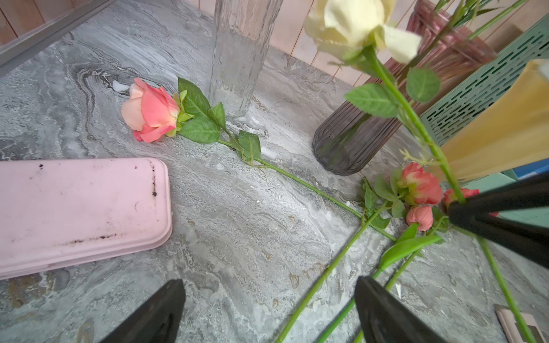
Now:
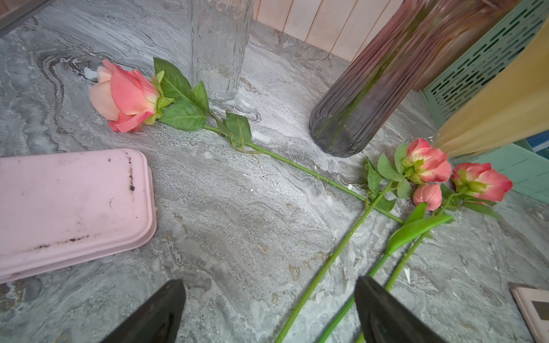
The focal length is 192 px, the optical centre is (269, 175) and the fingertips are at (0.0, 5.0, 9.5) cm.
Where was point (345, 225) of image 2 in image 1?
[342, 239]
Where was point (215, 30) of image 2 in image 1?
[235, 57]
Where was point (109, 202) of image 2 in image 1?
[134, 205]
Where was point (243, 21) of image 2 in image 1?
[260, 52]
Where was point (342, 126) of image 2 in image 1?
[343, 147]
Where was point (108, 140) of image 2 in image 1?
[132, 148]
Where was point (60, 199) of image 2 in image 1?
[92, 200]
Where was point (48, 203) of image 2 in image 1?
[83, 203]
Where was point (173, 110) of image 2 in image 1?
[192, 124]
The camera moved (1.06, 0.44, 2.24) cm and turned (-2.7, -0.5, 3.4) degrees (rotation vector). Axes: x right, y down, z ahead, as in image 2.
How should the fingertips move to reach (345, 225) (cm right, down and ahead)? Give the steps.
In image 1: (342, 239)
Lens distortion: small
Without the rotation = (342, 239) rotated by (2.7, 0.5, -3.4) degrees = (346, 225)
Parallax in x = 346 - 345 = 1 px, too small to triangulate
Depth ≈ 26.2 cm
Right of the camera ≈ 10.3 cm
Down from the camera ≈ 6.4 cm
From the fingertips = (right, down, depth) - fingertips = (10.3, 6.4, 26.2) - (0.0, 5.0, 9.5) = (10.3, 1.4, 16.7) cm
Between the fingers? no
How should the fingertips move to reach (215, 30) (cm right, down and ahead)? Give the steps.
In image 1: (235, 57)
Lens distortion: small
Without the rotation = (235, 57) rotated by (2.7, 0.5, -3.4) degrees = (228, 47)
Parallax in y = 47 - 30 = 17 px
Pixels from centre = 47 - 175 = -128 px
Depth = (focal length × move down - pixels from centre × move ahead) / parallax = (192 × 0.44 - (-128) × 2.24) / 17 = (84.48 - (-286.72)) / 17 = 371.2 / 17 = 21.8 cm
Right of the camera ≈ -6.2 cm
Down from the camera ≈ -15.4 cm
From the fingertips = (right, down, depth) - fingertips = (-6.2, -15.4, 21.8) - (0.0, 5.0, 9.5) = (-6.2, -20.4, 12.3) cm
Between the fingers? no
